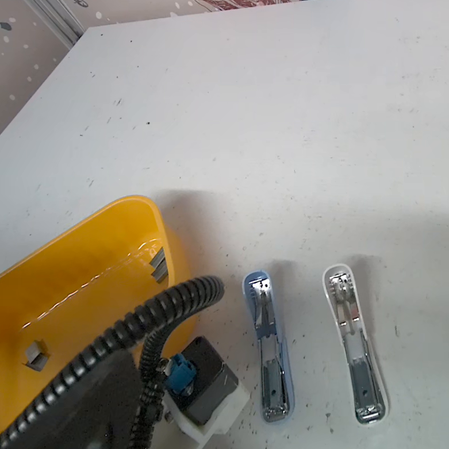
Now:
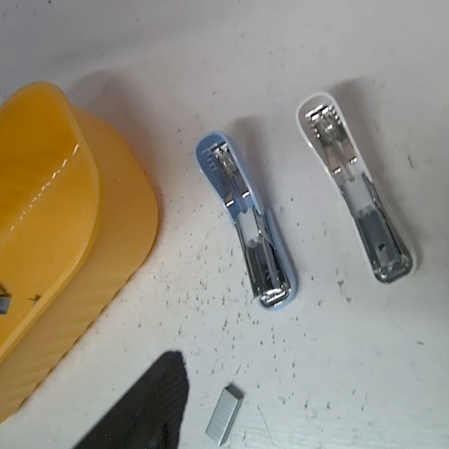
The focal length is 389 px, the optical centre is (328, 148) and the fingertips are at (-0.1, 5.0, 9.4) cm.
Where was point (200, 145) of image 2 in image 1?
[248, 277]
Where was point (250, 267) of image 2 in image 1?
[261, 384]
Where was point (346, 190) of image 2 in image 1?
[347, 341]
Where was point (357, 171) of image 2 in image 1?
[357, 327]
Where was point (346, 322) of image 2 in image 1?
out of view
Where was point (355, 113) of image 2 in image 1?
[363, 282]
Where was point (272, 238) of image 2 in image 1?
[282, 364]
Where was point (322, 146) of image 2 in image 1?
[335, 302]
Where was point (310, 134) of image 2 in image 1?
[329, 290]
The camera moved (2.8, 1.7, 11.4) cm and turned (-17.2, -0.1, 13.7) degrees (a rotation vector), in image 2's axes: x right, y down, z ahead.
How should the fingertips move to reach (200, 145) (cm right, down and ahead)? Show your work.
In image 1: (248, 277)
Lens distortion: small
Corrected for the turn = (248, 277) rotated by (17.2, 0.1, -13.7) degrees = (271, 171)
Disparity in x = 271 - 200 = 71 px
Pixels from centre = 271 - 328 = -57 px
Depth = (focal length · move right - pixels from centre · move ahead) / disparity = (389 · 2.8 - (-57) · 11.4) / 71 = (1089.2 - (-649.8)) / 71 = 1739 / 71 = 24.5 cm
Right of the camera = (x - centre x) · depth / focal length = (200 - 328) · 24.5 / 389 = -8.1 cm
Down from the camera = (y - centre y) · depth / focal length = (145 - 148) · 24.5 / 389 = -0.2 cm
From the fingertips = (right, down, depth) - fingertips = (-8.1, -0.2, 24.5) - (-0.1, 5.0, 9.4) = (-8.0, -5.2, 15.1) cm
Is that point where the fingertips would close? no
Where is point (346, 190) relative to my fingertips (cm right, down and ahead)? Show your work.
In image 1: (347, 341)
Lens distortion: small, but non-square pixels can throw off triangulation
Estimated depth ≈ 23.0 cm
Right of the camera ≈ 1.1 cm
Down from the camera ≈ 2.3 cm
From the fingertips = (right, down, depth) - fingertips = (1.1, 2.3, 23.0) - (-0.1, 5.0, 9.4) = (1.2, -2.7, 13.6) cm
Is that point where the fingertips would close? no
